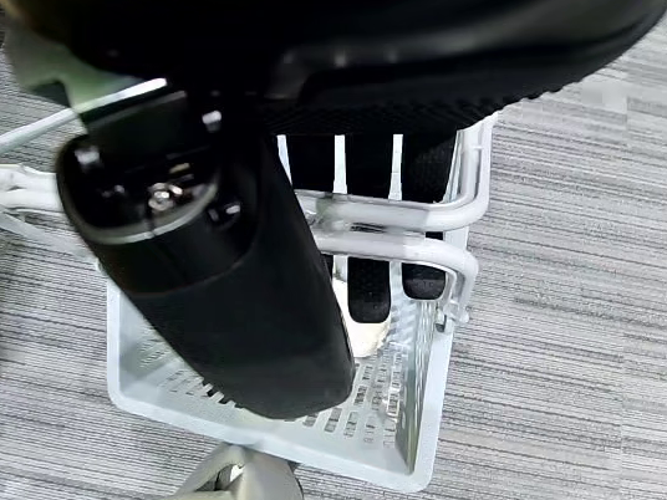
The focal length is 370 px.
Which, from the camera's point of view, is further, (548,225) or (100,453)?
(548,225)

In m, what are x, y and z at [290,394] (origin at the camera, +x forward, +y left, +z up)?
(0.090, 0.010, -0.035)

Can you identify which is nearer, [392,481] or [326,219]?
[326,219]

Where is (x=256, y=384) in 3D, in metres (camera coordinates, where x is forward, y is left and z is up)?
(0.082, 0.017, -0.030)

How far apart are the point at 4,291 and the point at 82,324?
13.3cm

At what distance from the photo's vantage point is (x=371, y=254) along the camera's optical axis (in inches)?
4.34

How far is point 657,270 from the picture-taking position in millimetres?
619

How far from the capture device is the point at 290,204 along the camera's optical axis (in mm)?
68

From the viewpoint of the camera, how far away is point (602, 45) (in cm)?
5.4

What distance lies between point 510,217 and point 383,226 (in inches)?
23.64

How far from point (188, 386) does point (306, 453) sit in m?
0.116

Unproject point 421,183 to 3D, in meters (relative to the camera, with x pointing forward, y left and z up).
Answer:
(0.121, -0.029, 0.022)

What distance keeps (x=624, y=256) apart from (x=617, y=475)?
1.122ft

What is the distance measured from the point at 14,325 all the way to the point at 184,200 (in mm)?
705

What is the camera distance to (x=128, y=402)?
1.020 feet

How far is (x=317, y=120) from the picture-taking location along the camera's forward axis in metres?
0.063

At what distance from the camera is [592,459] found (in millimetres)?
551

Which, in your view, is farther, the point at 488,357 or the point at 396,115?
the point at 488,357

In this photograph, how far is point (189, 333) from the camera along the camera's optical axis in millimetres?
68

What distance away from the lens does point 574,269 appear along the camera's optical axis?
0.616 metres

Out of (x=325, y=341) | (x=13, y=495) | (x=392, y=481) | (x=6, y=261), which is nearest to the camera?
(x=325, y=341)

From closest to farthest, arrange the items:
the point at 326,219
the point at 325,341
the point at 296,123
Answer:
the point at 296,123, the point at 325,341, the point at 326,219
